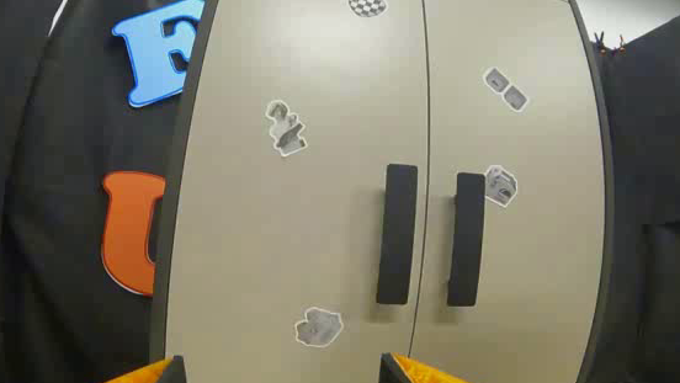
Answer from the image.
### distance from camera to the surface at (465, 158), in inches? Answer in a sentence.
It's about 15.2 inches away.

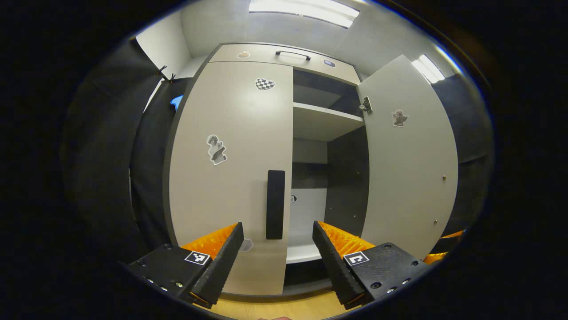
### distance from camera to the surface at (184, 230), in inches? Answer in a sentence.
It's about 7.7 inches away.

